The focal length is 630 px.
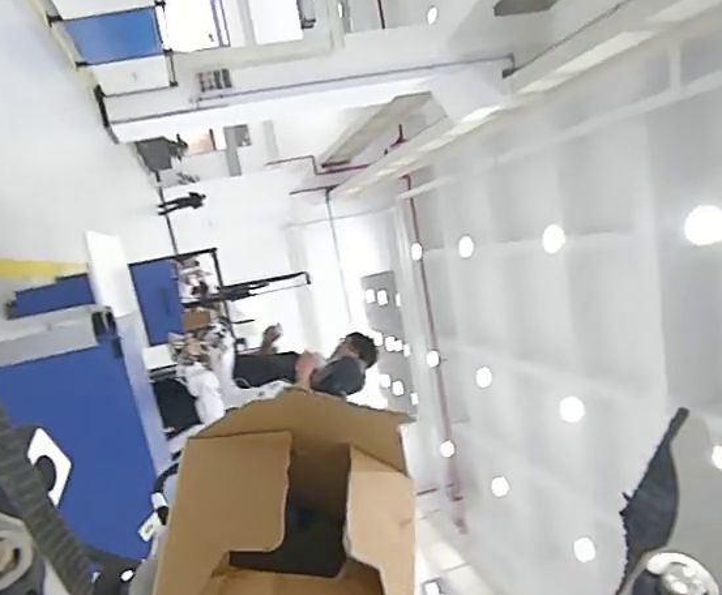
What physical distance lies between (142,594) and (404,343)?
7240 mm

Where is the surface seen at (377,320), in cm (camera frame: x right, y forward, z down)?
(19.8, 729.1, 27.1)

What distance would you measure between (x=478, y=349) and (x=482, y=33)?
3203 millimetres

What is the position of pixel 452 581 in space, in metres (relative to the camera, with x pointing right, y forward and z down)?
(1.069, 6.870, 3.266)

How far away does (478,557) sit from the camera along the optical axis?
289.10 inches

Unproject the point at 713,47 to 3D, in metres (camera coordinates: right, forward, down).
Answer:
(2.566, 4.800, -1.817)

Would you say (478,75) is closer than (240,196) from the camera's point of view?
Yes

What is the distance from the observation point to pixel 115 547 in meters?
1.04

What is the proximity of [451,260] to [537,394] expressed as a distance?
6.435 ft

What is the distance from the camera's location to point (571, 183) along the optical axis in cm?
596.3

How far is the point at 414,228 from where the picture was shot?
7.80 metres

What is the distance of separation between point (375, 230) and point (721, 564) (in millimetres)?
7370

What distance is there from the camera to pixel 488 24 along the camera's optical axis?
603.9 cm

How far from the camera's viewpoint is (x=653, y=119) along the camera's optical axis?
527.6 centimetres

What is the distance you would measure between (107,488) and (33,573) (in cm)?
107.5

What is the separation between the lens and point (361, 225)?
7.35 m

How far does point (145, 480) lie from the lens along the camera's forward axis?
1.05 m

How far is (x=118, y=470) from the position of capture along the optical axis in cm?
103.4

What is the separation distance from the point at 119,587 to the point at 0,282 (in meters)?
3.00
